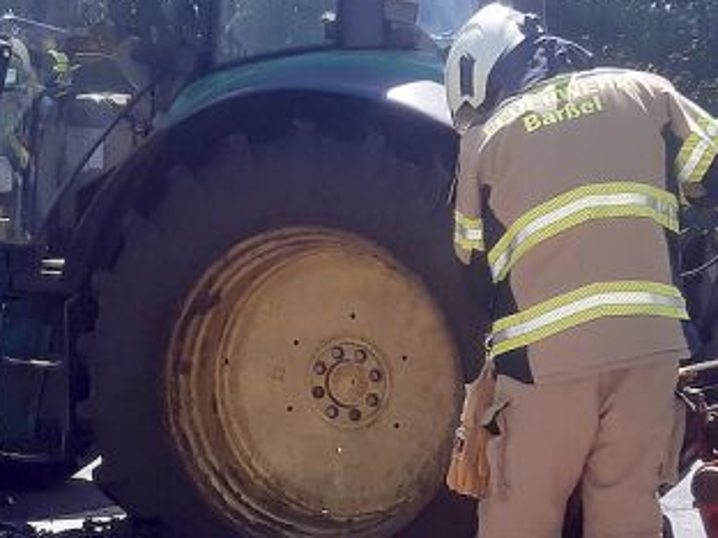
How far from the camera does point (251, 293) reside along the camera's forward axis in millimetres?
5146

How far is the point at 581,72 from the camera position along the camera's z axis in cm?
471

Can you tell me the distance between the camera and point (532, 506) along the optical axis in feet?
14.2

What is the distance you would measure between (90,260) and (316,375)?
2.65 ft

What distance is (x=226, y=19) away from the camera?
553 centimetres

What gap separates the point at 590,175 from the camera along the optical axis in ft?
14.4

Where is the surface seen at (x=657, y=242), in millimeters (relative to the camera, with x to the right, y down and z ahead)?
(762, -66, 4433)

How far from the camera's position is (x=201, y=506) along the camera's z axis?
16.6 ft

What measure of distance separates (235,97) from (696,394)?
5.48 feet

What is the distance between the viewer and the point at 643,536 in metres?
4.34

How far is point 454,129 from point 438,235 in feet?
0.99

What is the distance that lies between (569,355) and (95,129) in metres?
2.14

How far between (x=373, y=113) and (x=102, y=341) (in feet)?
3.54

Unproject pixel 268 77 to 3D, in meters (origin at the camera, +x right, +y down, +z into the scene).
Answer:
(-0.28, -0.59, 5.11)

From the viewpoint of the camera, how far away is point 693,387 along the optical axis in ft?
17.6

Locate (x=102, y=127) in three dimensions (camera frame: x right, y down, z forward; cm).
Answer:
(-88, -49, 570)

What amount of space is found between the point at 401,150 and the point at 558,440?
3.43 ft

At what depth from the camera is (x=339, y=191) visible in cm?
487
